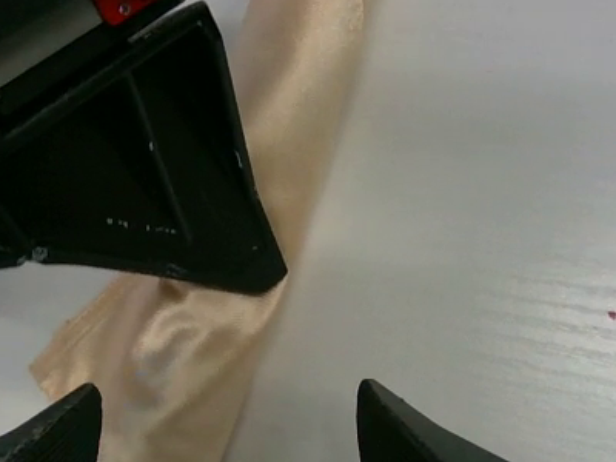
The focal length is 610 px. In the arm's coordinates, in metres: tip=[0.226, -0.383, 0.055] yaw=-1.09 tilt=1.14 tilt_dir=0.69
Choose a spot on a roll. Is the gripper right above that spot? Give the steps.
Roll: pixel (176, 364)
Going straight down, the gripper lands at: (282, 406)
Gap right in the picture ≈ -0.022 m
Gap up in the picture ≈ 0.010 m
Picture right, in the arm's axes = (cos(yaw), sin(yaw)) = (cos(-1.09), sin(-1.09)) = (0.462, -0.887)
Picture up, in the arm's axes = (-sin(yaw), cos(yaw)) = (0.887, 0.462)
Move = gap right × picture right + gap up × picture up = -0.022 × (0.462, -0.887) + 0.010 × (0.887, 0.462) = (-0.001, 0.024) m
Target = tip + move = (0.226, -0.383) + (-0.001, 0.024) = (0.225, -0.359) m
Length of the move = √((-0.001)² + 0.024²) = 0.024 m
Lined up (within 0.02 m)? 0.024 ≥ 0.02, so no
